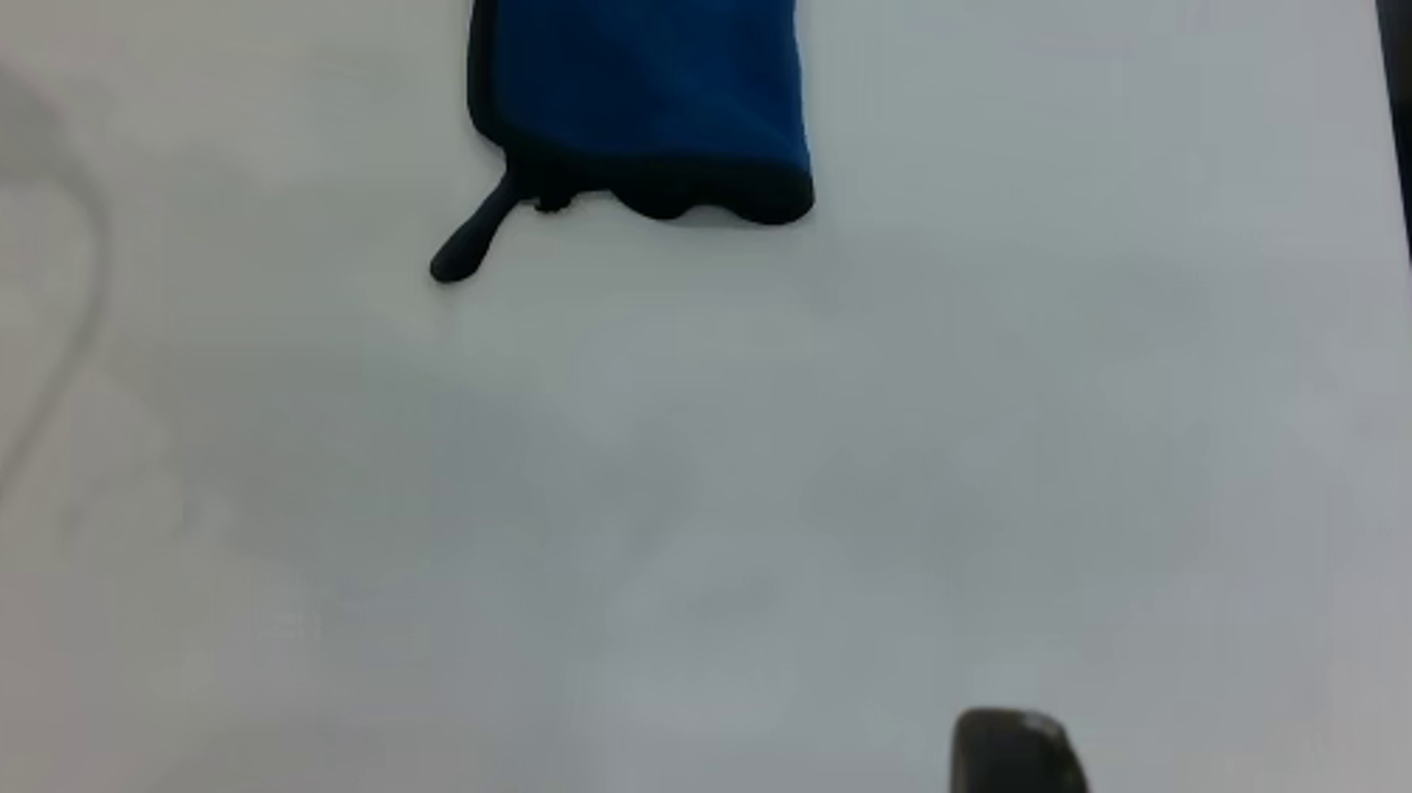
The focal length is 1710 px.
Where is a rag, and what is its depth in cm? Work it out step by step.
Location: (645, 68)
Opposite edges: (467, 98), (799, 108)
Apparent size = sqrt((799 - 467)**2 + (108 - 98)**2) = 332 px
Real size ~ 11.1 cm
Distance from the camera = focal length * real size / apparent size = 1710 * 11.1 / 332 = 57.2 cm
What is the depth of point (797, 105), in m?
0.571
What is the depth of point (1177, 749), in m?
0.487
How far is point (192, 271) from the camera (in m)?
0.542
